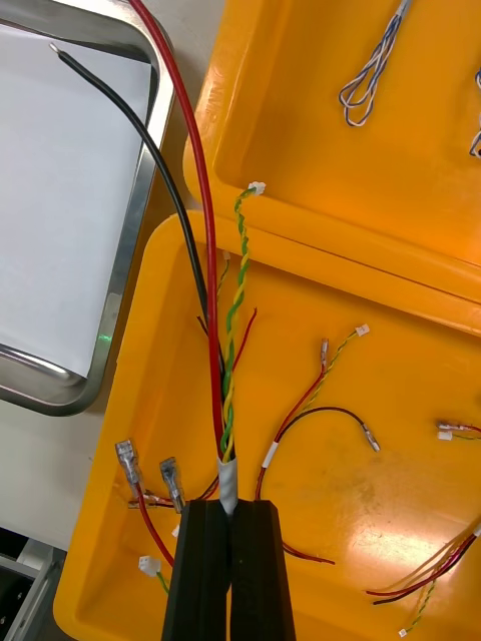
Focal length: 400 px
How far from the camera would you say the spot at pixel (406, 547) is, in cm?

From the lens, the spot at pixel (406, 547) is about 29.9 cm away.

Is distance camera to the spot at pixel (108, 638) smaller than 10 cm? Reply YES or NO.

NO

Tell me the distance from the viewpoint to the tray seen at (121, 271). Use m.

The depth of the tray seen at (121, 271) is 0.245 m.

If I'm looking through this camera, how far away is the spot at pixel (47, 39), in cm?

In this image, the depth of the spot at pixel (47, 39) is roughly 24.2 cm.

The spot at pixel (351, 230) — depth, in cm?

The spot at pixel (351, 230) sits 19.1 cm from the camera.

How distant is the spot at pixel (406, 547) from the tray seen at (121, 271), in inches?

From the tray seen at (121, 271) to the spot at pixel (406, 547) it is 11.5 in.

